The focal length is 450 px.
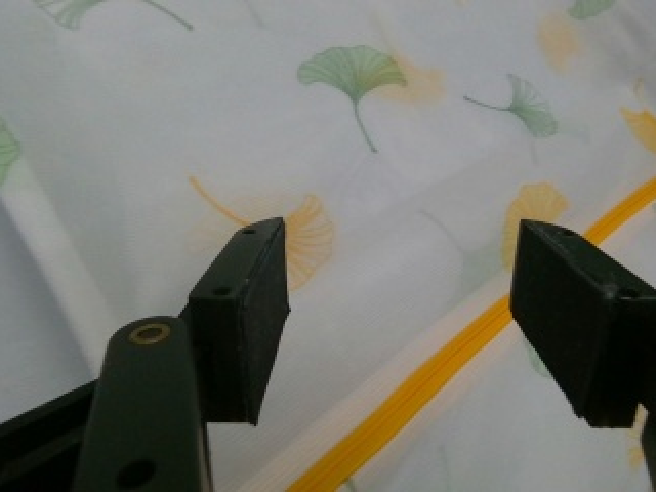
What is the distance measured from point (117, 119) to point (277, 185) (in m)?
0.07

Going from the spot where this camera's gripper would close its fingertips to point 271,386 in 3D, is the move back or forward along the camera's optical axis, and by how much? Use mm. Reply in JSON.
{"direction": "forward", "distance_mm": 47}

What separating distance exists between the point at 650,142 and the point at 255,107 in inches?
10.04

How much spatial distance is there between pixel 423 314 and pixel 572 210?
115mm

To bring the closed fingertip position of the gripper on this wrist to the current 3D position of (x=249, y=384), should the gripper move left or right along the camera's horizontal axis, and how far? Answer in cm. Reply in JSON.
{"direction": "left", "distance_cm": 3.1}

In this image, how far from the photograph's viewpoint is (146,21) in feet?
0.65

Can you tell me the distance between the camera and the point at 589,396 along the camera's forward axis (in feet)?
0.24

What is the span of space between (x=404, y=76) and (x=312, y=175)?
0.276 ft

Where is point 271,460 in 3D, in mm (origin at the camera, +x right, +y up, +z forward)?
(-19, -72, 150)

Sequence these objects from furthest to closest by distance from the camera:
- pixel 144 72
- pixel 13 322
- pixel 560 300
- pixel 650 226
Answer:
pixel 650 226
pixel 144 72
pixel 13 322
pixel 560 300

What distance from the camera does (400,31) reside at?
0.24m

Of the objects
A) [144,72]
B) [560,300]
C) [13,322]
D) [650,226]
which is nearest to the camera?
[560,300]

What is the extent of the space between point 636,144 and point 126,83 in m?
0.29

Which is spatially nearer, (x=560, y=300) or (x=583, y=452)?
(x=560, y=300)

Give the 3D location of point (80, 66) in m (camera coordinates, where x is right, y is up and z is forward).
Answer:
(-0.099, 0.072, 0.183)

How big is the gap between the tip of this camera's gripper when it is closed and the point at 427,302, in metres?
0.08

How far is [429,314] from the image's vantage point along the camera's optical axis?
186mm

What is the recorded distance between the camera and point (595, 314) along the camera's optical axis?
7.2 centimetres

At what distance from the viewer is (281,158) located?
0.634 feet

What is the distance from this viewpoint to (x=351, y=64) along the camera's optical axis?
0.736ft

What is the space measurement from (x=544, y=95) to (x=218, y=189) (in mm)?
205

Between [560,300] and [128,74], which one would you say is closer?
[560,300]

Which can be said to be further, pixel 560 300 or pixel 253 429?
pixel 253 429

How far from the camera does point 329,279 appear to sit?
0.18 metres

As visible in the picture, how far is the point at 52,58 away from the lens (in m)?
0.18

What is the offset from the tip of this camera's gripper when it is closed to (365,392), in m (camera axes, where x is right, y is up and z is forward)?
(-0.003, -0.049, 0.056)

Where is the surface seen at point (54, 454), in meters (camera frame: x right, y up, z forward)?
(-0.038, -0.029, 0.063)
